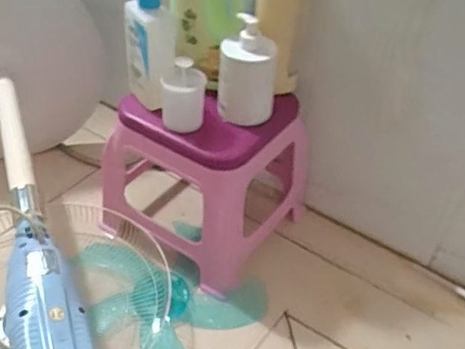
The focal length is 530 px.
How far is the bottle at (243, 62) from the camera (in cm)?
77.8
